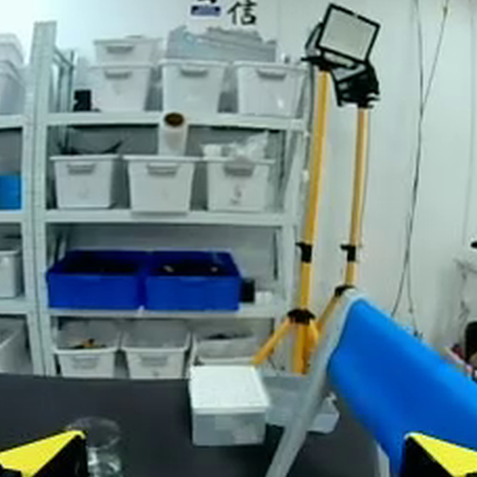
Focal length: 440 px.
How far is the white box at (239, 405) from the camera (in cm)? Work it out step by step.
Physical size ≈ 10.4 cm
Opposite edges: (191, 405), (268, 405)
Size in pixels = 268 − 191 = 77 px
Depth = focal length × physical size ÷ size in pixels = 440 × 10.4 ÷ 77 = 59.4 cm
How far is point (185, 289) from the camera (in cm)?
183.3
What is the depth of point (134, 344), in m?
2.106
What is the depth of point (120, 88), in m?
1.744
